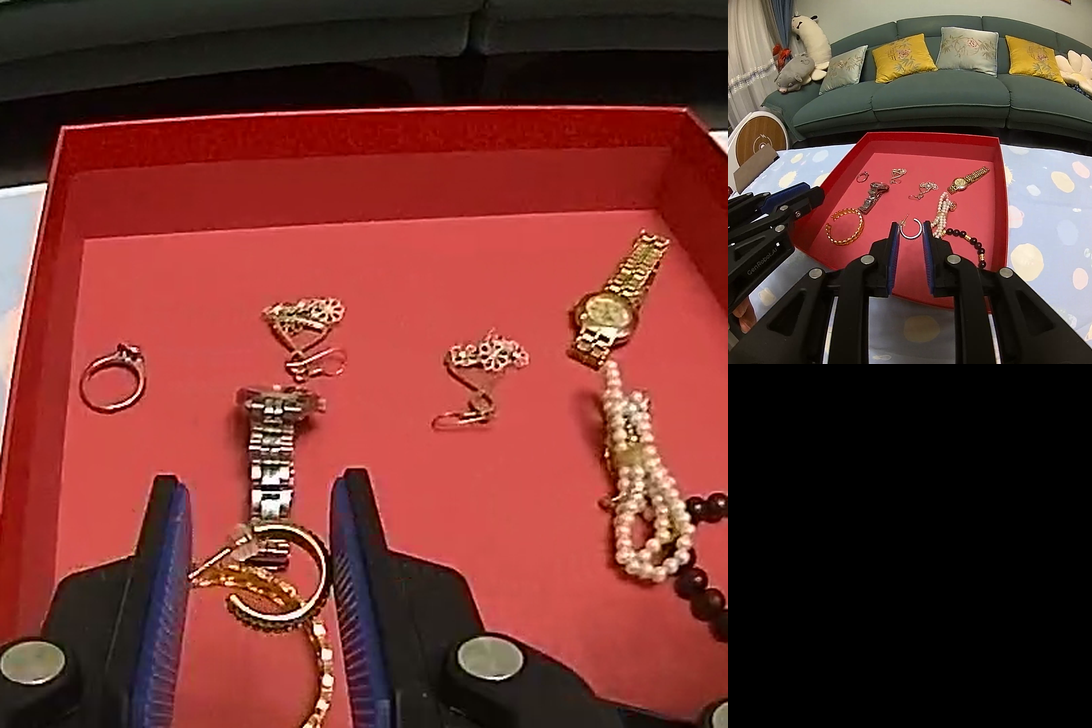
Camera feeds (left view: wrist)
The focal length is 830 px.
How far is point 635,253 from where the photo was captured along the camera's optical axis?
303 mm

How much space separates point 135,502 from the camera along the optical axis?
8.65 inches

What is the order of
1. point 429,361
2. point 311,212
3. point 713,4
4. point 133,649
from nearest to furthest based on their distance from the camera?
1. point 133,649
2. point 429,361
3. point 311,212
4. point 713,4

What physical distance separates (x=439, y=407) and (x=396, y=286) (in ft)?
0.176

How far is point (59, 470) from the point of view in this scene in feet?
0.720

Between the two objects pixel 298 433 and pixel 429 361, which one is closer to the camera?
pixel 298 433

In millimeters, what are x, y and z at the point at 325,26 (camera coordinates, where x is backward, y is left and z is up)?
(-827, 34, 353)

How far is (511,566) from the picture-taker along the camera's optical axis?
0.216m

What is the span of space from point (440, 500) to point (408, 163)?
4.97 inches

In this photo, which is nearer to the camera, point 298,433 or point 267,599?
point 267,599

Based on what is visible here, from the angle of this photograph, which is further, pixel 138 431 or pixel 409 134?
pixel 409 134

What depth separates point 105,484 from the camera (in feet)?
0.730

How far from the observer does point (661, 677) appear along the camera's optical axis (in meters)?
0.195

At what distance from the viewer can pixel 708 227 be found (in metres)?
0.291

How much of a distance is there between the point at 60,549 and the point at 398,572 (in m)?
0.137

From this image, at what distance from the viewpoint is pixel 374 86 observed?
1065mm

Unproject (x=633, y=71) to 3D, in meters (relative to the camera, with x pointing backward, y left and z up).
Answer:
(-1.204, -0.430, 0.445)

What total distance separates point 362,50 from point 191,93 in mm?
269

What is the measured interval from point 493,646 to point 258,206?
0.232 m

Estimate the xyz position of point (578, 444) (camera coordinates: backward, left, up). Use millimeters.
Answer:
(-246, -65, -25)

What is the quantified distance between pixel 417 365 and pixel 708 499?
3.92 inches

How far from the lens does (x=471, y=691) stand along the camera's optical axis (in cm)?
7.7

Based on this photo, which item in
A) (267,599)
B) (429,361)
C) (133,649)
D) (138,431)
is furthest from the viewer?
(429,361)
